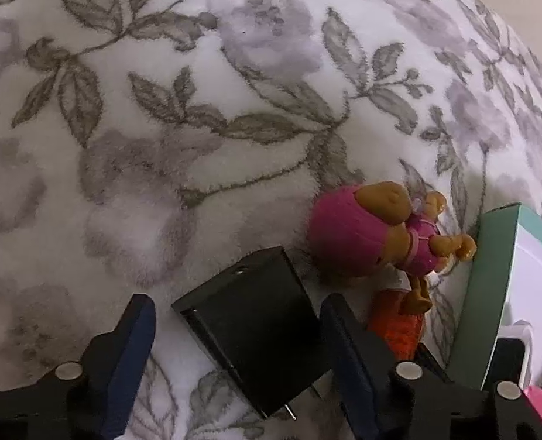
What's nearer the camera in this picture, the black charger block located at [254, 329] or the surface at [199, 142]? The black charger block located at [254, 329].
Let me know whether the surface at [218, 101] is farther from the camera than 100 mm. Yes.
In three-dimensional space, how far apart are the surface at [325, 424] and the black charger block located at [254, 329]? 74 mm.
